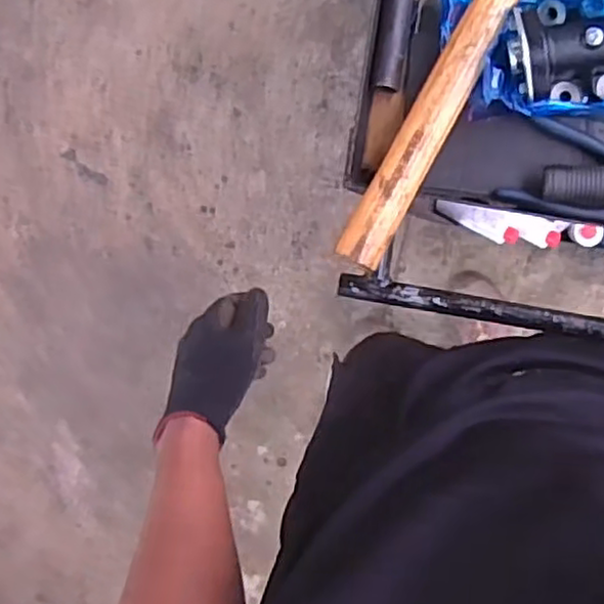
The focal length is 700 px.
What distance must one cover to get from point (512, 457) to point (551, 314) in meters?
0.253

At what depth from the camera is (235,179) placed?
4.950ft

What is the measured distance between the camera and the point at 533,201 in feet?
1.873

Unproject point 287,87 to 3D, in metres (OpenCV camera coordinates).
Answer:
(-0.010, -0.434, 1.472)

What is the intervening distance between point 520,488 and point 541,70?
35.0cm

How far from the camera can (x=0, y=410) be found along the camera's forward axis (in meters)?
1.681

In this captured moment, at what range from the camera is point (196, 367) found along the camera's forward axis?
0.637m

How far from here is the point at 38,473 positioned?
1665mm

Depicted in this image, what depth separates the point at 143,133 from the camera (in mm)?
1543

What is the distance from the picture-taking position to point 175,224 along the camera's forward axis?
154.3cm

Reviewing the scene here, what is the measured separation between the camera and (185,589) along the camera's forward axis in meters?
0.467

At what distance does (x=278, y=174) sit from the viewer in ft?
4.869

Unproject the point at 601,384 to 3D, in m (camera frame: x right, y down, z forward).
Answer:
(0.222, 0.061, 0.478)

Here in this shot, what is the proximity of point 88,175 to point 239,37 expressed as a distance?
0.418 m

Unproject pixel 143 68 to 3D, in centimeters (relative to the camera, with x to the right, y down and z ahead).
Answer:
(-28.9, -47.0, 153.8)
